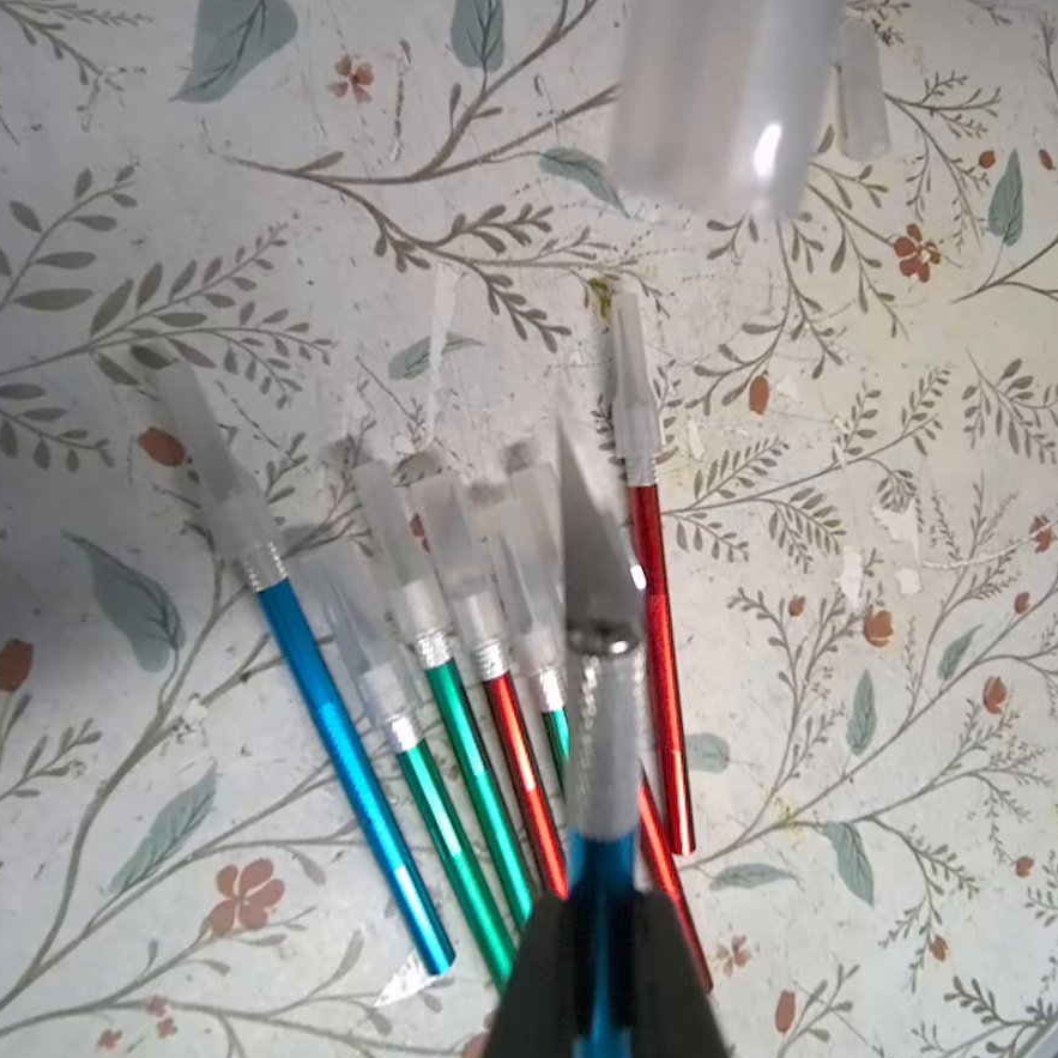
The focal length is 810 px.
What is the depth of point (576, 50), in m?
0.22
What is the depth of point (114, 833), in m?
0.17
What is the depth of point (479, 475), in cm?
20.2
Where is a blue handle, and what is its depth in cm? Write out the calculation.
Location: (280, 605)
Edge pixels: (272, 586), (443, 972)
Apparent span = √((443 − 272)² + (972 − 586)²) = 422 px
Real span ≈ 9.3 cm
Depth = focal length × real span ÷ apparent span = 810 × 9.3 ÷ 422 = 17.9 cm
